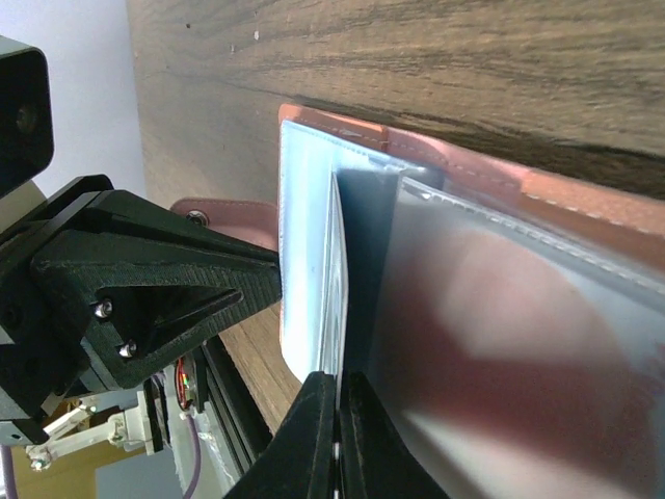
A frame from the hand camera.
**Question:** What depth would a depth sensor at the camera report for point 117,404? Give it in inches. Roughly is fine. Spell it out.
**Answer:** Fifty-one inches

**Question:** Point 280,90 vs point 238,56: is the first one farther from the camera?
**Answer:** No

**Question:** Quick one: depth of point 253,452? Give it in inches. Roughly is fine. Spell it out.
**Answer:** Ten inches

**Question:** Need depth of point 304,73 from the camera. Give it in inches. Roughly is fine. Spell it out.
**Answer:** Five inches

